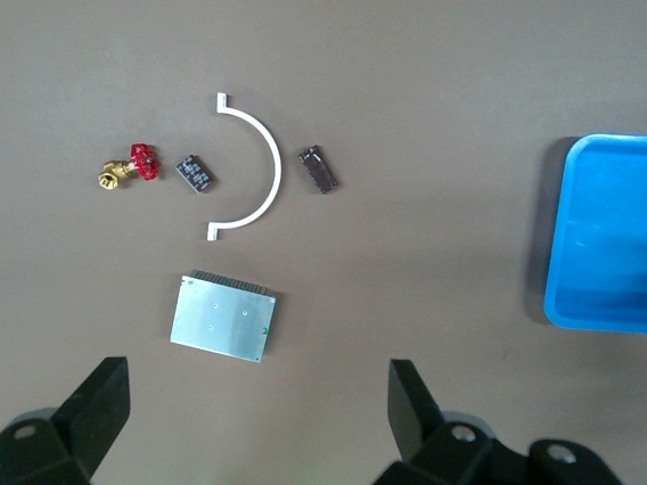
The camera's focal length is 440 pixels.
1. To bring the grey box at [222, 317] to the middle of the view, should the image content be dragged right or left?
right
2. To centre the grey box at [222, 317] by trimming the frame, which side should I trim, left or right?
right
